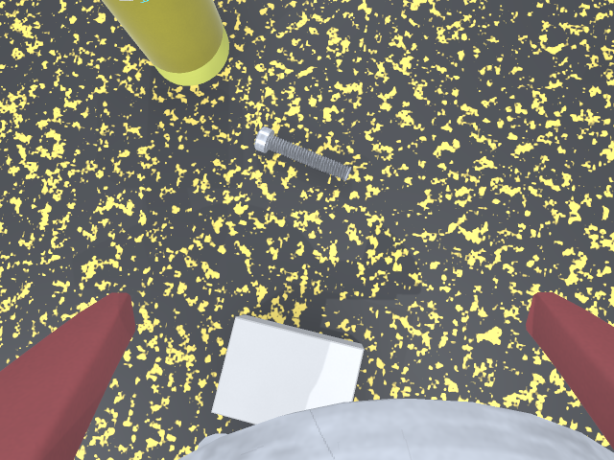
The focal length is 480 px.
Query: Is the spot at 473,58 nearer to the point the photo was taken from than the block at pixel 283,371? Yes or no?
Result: no
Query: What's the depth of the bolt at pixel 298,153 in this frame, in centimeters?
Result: 23.5cm
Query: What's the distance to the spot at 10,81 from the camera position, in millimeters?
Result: 260mm
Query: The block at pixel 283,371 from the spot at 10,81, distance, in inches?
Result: 8.5in
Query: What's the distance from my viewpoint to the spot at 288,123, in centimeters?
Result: 24.8cm
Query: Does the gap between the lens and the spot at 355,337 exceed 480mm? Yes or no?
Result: no
